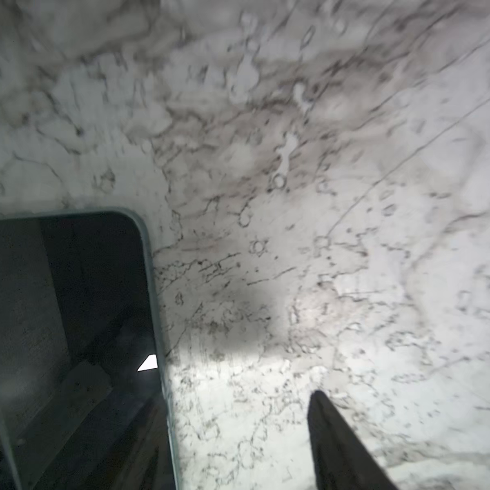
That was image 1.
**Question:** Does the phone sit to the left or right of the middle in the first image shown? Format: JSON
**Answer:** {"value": "left"}

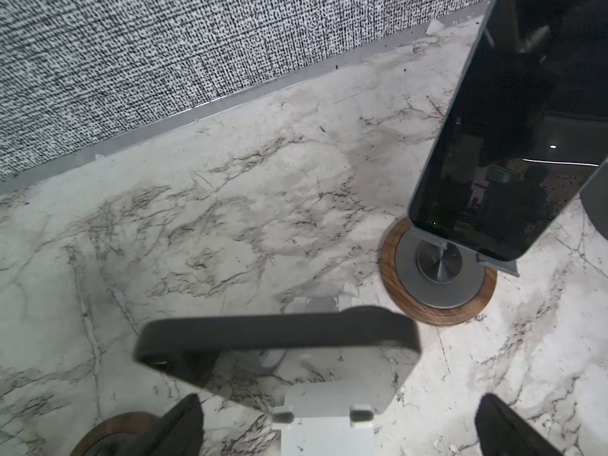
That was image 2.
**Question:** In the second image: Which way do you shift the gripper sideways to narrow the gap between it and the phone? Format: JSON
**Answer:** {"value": "right"}

